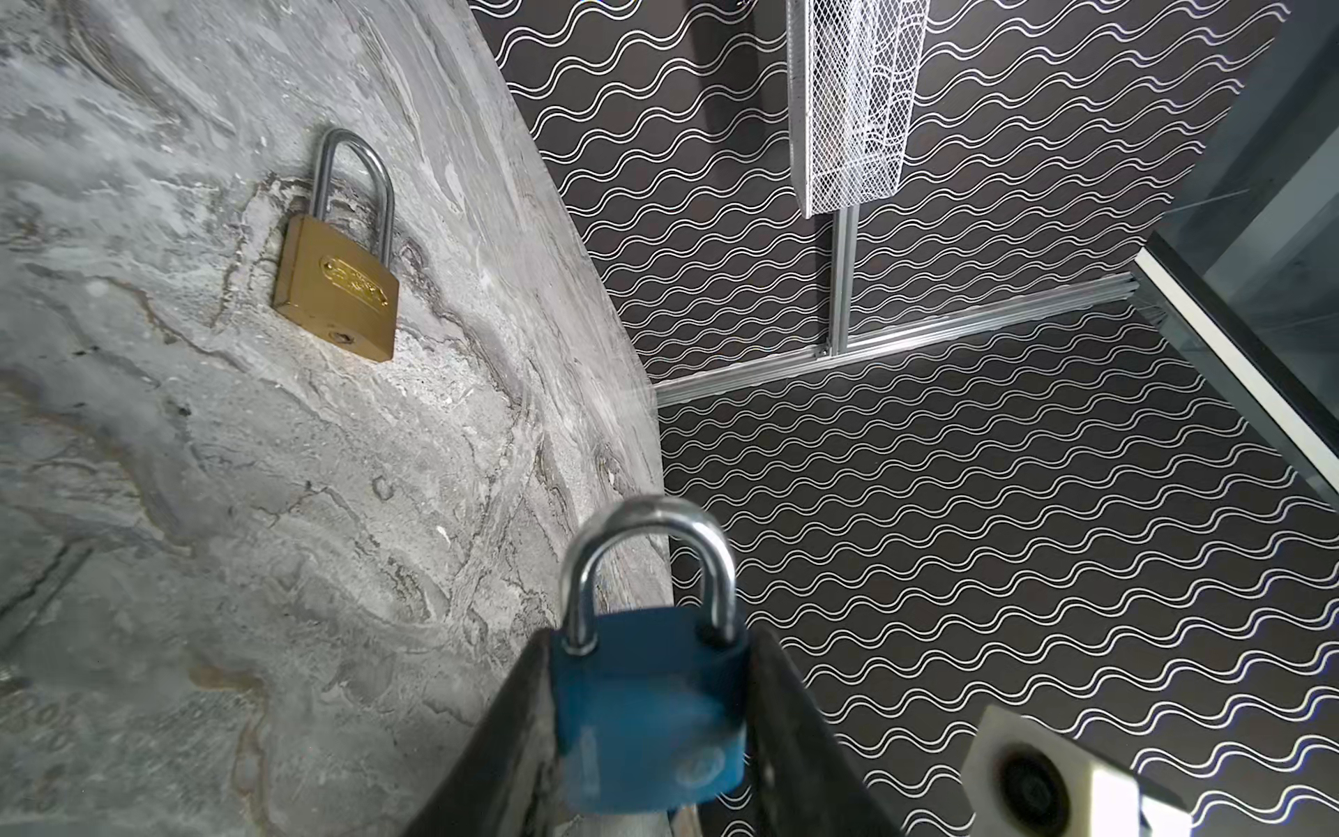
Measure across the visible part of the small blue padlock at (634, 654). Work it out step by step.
Physical size ≈ 3.5 cm
Edges: (550, 658), (747, 649)
Apparent size = √((747 − 550)² + (658 − 649)²) = 197 px
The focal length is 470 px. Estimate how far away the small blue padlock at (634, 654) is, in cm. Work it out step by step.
Distance from the camera = focal length × physical size / apparent size = 470 × 3.5 / 197 = 8.4 cm
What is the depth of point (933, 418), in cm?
86.6
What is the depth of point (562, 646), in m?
0.085
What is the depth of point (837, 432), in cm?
91.1
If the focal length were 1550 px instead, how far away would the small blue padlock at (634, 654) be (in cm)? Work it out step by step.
Distance from the camera = focal length × physical size / apparent size = 1550 × 3.5 / 197 = 27.5 cm
